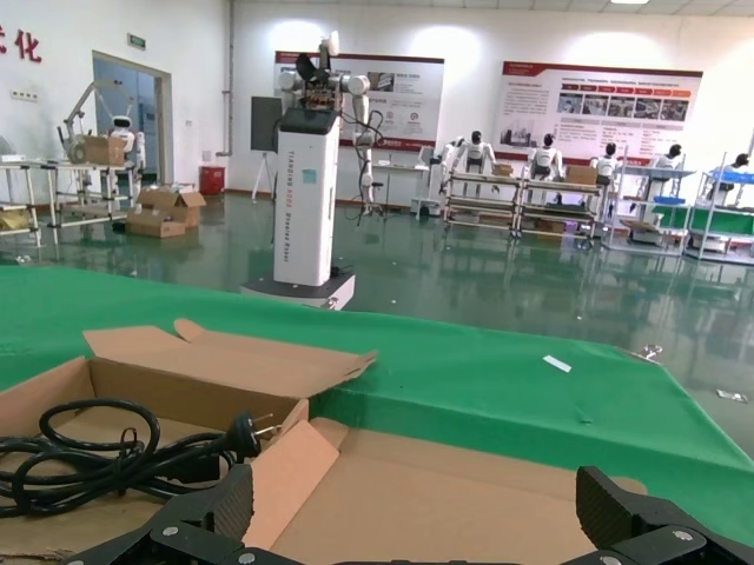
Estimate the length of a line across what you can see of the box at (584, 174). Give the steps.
Actual size ≈ 34.1 cm
Endpoints: (567, 173), (596, 176)
Size in the image = √((596 − 567)² + (176 − 173)²) = 29 px
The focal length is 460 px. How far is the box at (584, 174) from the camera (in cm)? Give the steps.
Depth = focal length × actual size / size in the image = 460 × 34.1 / 29 = 540.9 cm
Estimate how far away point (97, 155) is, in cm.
454.9
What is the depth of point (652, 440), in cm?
49.0
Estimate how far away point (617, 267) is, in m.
4.701
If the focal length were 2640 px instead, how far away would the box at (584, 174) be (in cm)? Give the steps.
Depth = focal length × actual size / size in the image = 2640 × 34.1 / 29 = 3104.3 cm
